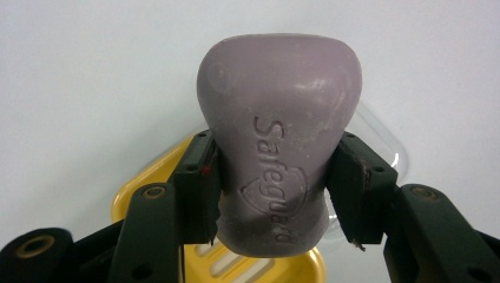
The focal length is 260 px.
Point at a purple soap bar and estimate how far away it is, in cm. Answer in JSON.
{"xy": [280, 79], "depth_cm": 7.4}
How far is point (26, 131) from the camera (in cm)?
21.1
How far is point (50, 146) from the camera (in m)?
0.208
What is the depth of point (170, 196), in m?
0.069
